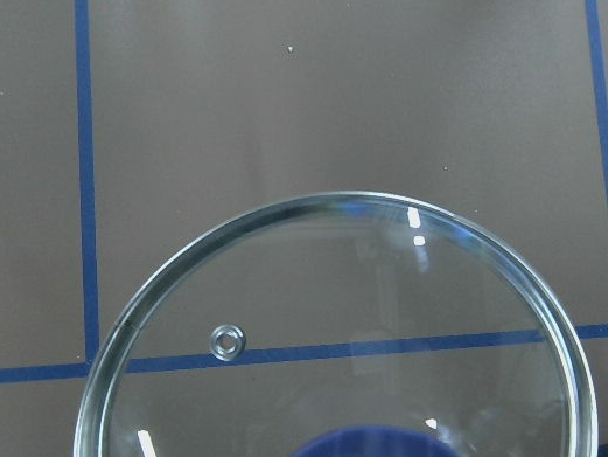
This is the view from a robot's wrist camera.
Does the camera see point 89,67 from a shorter distance than point 142,327?
Answer: No.
39 inches — is point 340,177 closer than that to the camera?
Answer: Yes.
Say how far point 43,326 is from point 176,171.
Answer: 6 inches.
